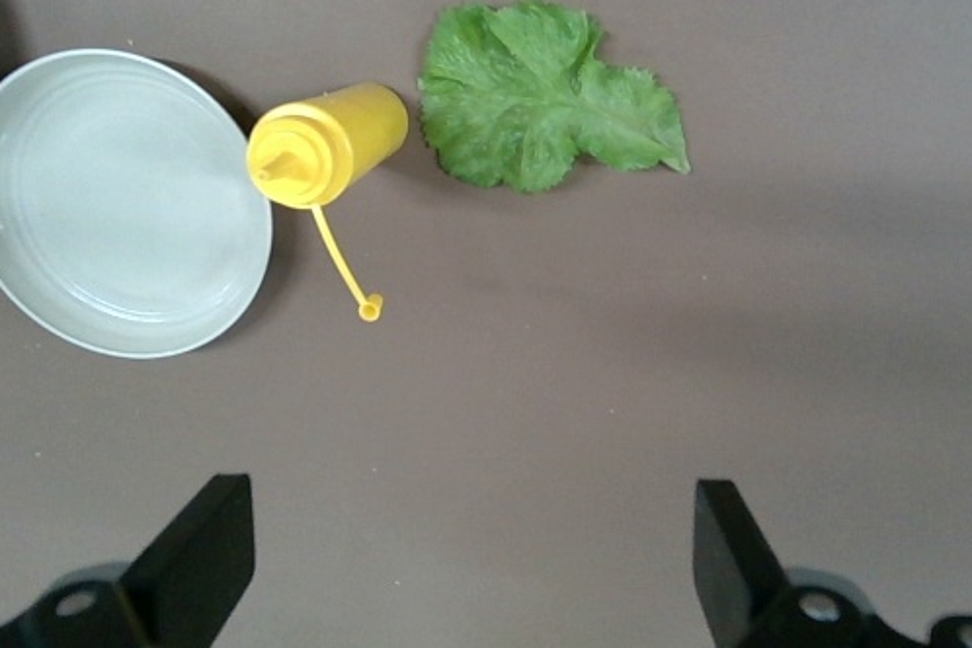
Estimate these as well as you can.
Sweeping the gripper from the image's left edge toward its right edge, which object does it meet first, the leaf or the yellow bottle at (x=315, y=145)? The yellow bottle
If the yellow bottle at (x=315, y=145) were shoved straight away from the leaf, which way would it slide in the camera's view, right or left? Left
